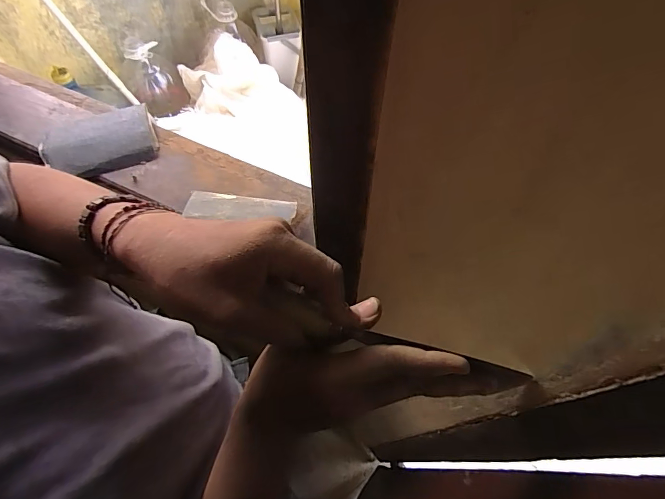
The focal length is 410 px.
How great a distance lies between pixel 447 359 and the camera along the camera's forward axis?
0.238m

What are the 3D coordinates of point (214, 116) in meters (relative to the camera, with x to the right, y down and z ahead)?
(-0.406, -0.456, 1.413)

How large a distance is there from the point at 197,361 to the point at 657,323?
0.350 meters

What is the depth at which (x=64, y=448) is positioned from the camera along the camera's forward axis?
0.716 feet

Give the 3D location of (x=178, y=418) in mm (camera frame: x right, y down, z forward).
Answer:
(-115, 127, 309)

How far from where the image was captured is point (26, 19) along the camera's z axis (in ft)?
4.314

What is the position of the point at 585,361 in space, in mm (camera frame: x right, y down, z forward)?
(116, 51, 190)

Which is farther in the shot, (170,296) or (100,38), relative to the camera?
(100,38)

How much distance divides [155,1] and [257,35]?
36.0 cm

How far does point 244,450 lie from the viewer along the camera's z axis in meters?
0.277

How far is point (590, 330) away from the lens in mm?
177

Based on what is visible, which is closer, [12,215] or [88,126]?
[12,215]

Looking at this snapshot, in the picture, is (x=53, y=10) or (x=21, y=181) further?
(x=53, y=10)

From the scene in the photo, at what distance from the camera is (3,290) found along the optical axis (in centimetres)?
23.4

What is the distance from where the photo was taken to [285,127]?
139.5 centimetres

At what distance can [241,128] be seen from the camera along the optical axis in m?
1.411

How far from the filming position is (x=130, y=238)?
243 millimetres

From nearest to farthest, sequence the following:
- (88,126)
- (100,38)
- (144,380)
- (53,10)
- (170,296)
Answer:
(170,296) < (144,380) < (88,126) < (53,10) < (100,38)

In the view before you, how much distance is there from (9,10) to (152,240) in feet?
5.143

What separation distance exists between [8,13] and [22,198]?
1439 mm

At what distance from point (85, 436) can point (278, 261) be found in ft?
0.486

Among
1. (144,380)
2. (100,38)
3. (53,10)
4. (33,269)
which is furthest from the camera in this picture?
(100,38)

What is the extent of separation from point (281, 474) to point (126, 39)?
62.63 inches
